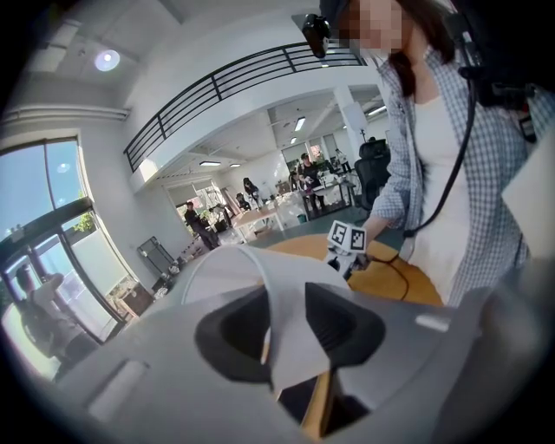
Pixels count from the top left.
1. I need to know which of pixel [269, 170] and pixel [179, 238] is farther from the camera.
Pixel [269, 170].
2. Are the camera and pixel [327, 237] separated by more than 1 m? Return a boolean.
False
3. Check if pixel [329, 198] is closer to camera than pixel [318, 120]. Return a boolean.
True
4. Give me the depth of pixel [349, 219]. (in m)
2.09 m.
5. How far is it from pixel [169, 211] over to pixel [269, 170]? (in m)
4.42 m.
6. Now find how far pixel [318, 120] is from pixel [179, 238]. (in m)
6.01 m.
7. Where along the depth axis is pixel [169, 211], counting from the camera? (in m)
3.31 m.
